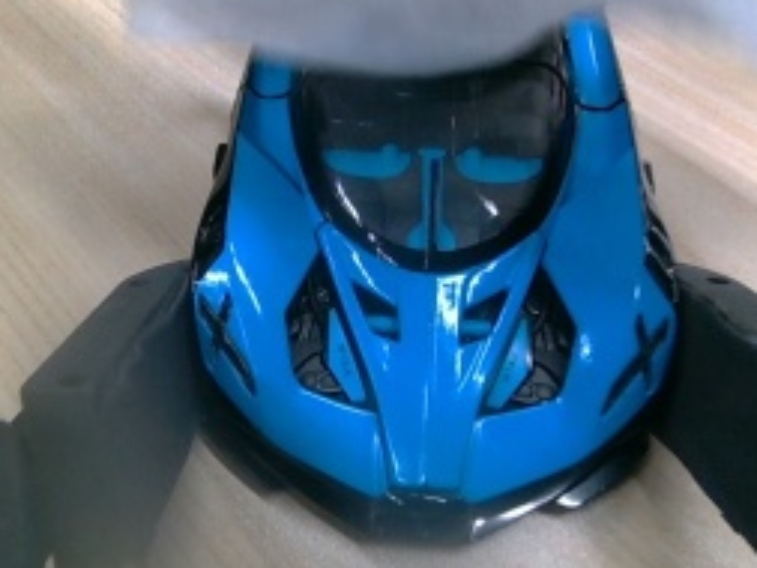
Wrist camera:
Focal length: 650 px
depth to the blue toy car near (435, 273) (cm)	7.8
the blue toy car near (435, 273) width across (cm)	5.8
